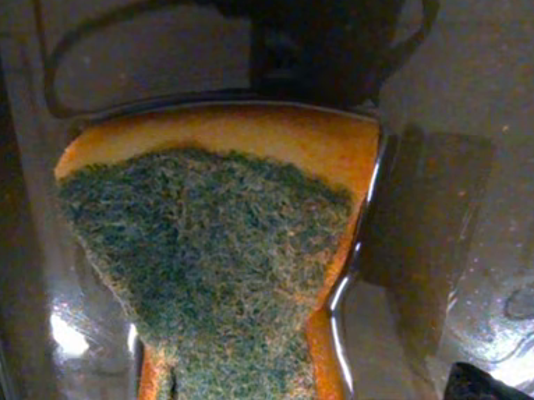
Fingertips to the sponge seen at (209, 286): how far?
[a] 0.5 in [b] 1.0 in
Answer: b
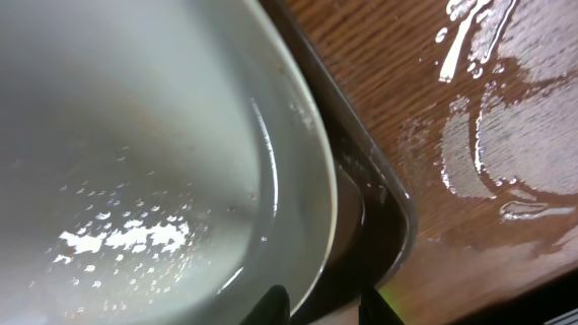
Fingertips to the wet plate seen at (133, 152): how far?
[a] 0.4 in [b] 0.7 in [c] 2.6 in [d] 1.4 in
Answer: c
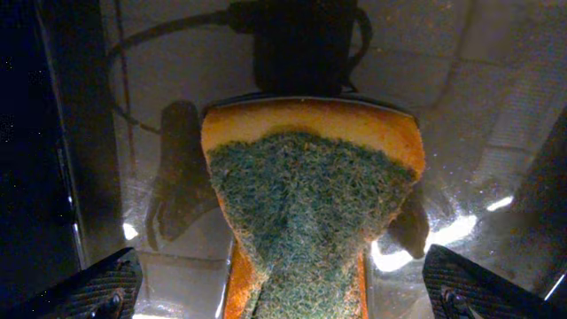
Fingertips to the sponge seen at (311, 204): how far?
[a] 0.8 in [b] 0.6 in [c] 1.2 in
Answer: c
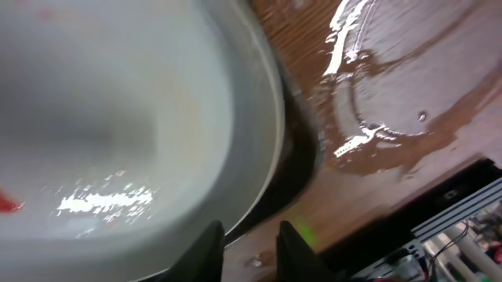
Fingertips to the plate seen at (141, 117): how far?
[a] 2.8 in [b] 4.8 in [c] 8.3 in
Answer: a
